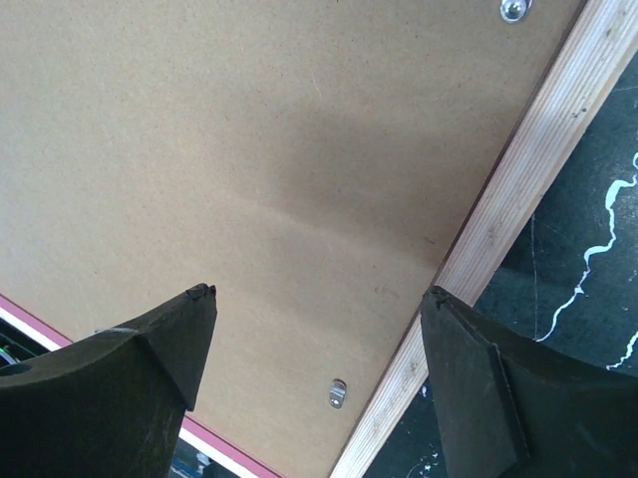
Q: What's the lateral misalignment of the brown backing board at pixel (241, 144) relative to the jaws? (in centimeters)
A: left 3.1 centimeters
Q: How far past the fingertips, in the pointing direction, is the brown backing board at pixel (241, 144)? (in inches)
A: approximately 2.5 inches
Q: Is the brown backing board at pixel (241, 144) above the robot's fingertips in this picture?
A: yes
